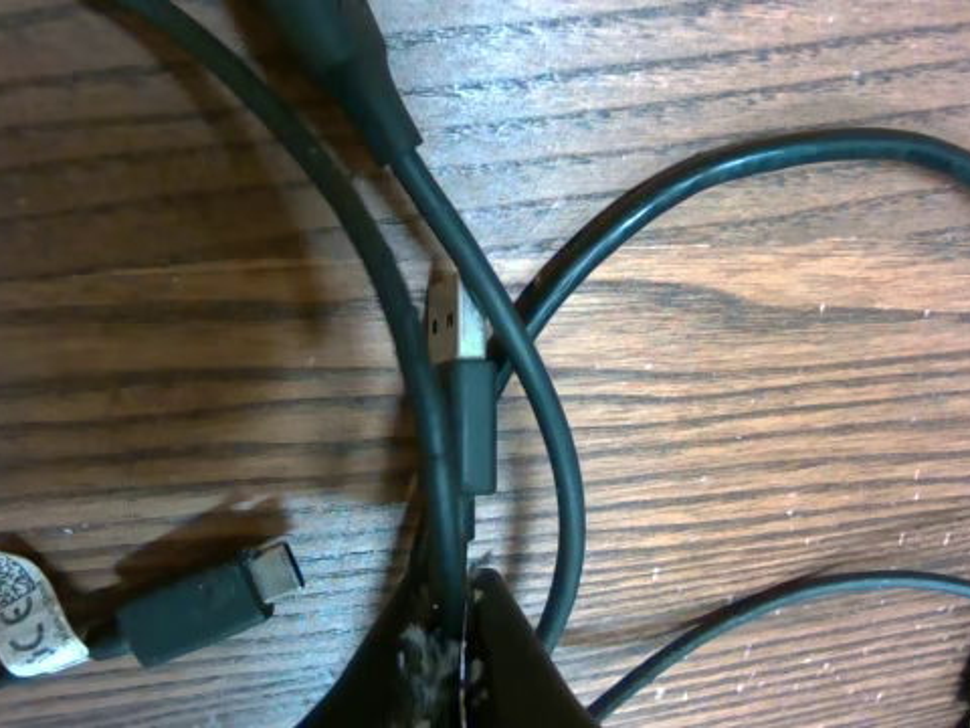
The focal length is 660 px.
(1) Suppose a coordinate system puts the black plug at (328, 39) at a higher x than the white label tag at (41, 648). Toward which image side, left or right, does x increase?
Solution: right
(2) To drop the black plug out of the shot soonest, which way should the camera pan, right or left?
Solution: right
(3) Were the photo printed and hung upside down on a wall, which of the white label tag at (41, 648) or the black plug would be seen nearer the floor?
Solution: the black plug
